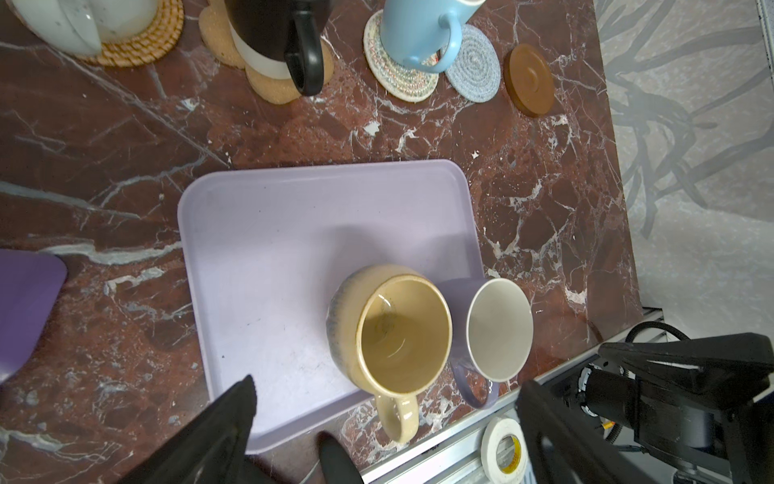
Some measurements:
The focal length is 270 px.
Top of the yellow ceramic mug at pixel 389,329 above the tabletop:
0.093 m
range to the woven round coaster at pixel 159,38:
0.226 m
